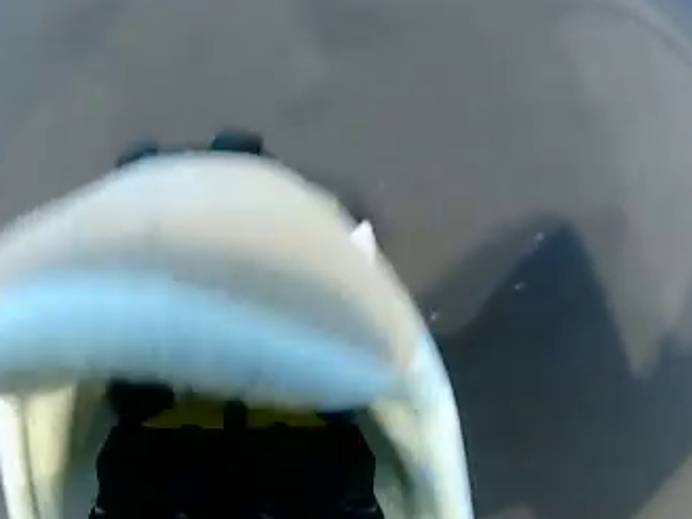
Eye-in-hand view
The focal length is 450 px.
1. how far away is point (532, 254) from the camera in this shot
[centimeters] Number only.
16.6
2. Please give distance of point (507, 482) from point (593, 108). [centimeters] Number only.
16.2
3. What is the distance between point (458, 136) and point (488, 41), measured point to point, in centimeters? Number only.
4.8
4. What's the camera depth reading for point (186, 68), in centimeters? Number only.
14.7
